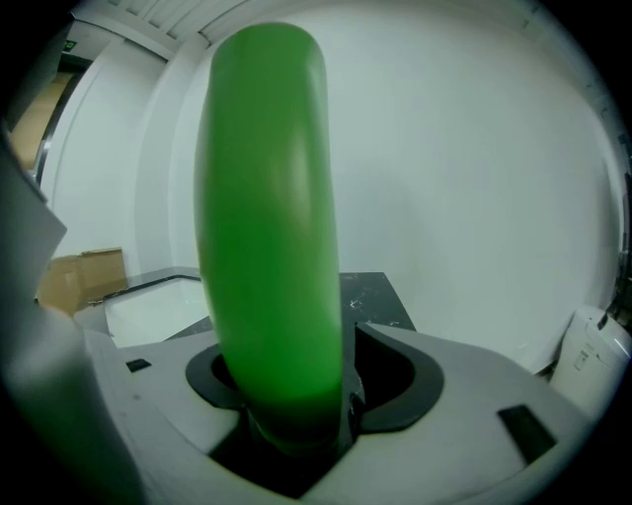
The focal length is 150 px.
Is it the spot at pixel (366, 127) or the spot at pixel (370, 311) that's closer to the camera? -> spot at pixel (370, 311)
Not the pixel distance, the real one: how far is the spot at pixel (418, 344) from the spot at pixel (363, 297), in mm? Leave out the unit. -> 177
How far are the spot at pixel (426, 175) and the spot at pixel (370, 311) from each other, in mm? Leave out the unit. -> 372
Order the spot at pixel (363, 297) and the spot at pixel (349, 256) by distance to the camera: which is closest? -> spot at pixel (363, 297)
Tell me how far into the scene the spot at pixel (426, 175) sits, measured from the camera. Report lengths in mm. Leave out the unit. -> 309
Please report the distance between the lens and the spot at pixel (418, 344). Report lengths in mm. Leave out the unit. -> 65
